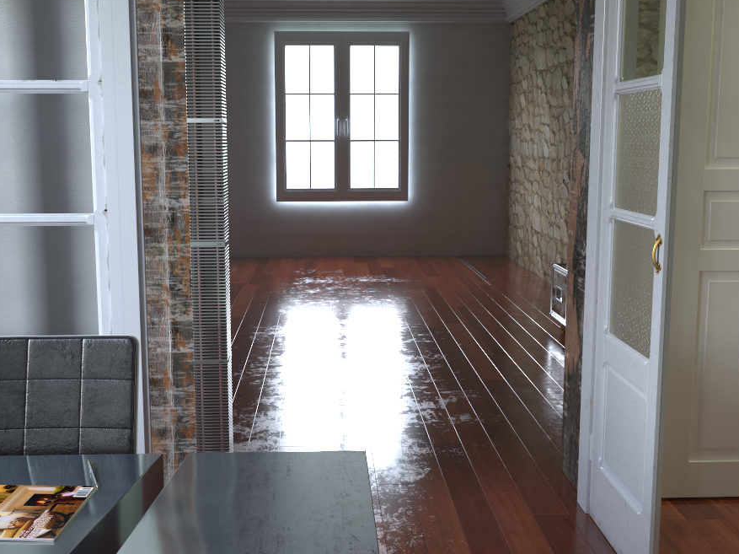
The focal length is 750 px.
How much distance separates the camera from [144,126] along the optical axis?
2.36 m

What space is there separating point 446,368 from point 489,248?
15.4 feet

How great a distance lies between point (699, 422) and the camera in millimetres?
3011

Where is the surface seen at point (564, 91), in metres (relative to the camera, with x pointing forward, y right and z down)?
(6.84, 1.80, -1.71)

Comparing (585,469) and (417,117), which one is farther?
(417,117)

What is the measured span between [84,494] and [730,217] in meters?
2.44

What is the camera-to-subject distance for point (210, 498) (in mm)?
1627

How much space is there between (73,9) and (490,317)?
4203 mm

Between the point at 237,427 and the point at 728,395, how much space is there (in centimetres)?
222

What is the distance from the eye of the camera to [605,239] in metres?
2.69

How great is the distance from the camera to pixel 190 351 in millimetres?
2509

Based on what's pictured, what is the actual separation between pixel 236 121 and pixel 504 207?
341 centimetres

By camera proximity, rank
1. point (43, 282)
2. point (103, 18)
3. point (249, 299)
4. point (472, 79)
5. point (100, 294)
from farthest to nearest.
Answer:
point (472, 79), point (249, 299), point (43, 282), point (100, 294), point (103, 18)

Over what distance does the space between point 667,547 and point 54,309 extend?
239cm

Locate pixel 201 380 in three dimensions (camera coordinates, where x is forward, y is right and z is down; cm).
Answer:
(250, -56, 34)

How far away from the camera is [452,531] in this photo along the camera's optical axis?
280cm

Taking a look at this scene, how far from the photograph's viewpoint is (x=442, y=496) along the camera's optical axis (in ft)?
10.1

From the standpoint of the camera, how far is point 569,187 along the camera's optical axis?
6.83 metres

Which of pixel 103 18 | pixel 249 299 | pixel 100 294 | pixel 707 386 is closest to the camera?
pixel 103 18

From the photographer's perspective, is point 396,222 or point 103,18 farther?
point 396,222

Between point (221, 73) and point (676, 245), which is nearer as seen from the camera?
point (221, 73)

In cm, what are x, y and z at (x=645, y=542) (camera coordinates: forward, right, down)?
(243, 87, 83)

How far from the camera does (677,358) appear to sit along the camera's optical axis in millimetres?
2946
